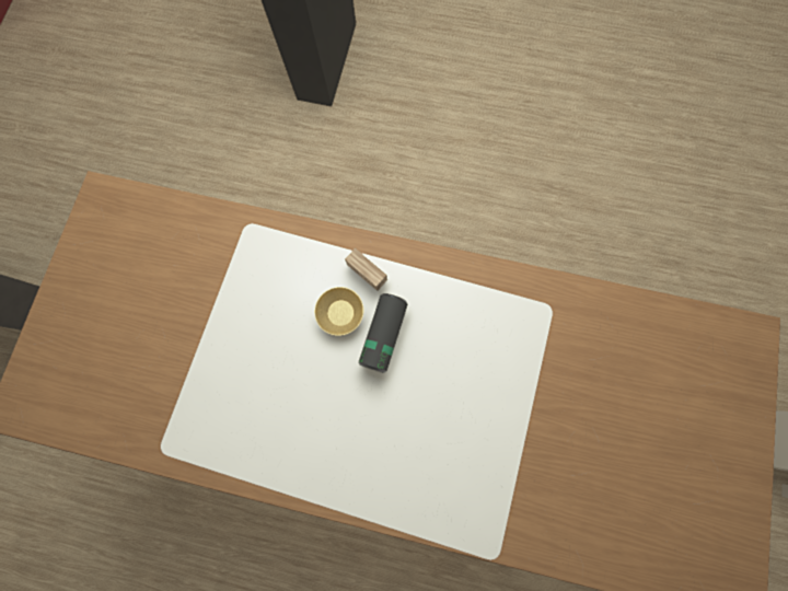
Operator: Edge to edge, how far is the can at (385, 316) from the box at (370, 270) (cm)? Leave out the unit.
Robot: 1.5
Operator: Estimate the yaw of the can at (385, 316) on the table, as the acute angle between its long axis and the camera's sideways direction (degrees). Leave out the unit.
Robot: 72
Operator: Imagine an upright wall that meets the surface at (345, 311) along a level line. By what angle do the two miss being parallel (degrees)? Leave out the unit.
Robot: 90
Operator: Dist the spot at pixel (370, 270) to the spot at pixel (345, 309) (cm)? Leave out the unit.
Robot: 8.8
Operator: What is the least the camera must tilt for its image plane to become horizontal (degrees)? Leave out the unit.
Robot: 13
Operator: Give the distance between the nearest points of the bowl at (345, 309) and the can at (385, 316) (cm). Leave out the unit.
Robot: 1.8
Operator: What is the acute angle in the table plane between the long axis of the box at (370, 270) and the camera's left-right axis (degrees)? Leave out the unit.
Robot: 41
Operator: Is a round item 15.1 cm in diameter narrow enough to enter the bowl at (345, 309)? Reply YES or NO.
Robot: NO
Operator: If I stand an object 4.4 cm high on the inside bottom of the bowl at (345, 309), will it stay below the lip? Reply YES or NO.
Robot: NO
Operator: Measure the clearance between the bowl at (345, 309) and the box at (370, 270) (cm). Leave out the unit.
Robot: 3.1
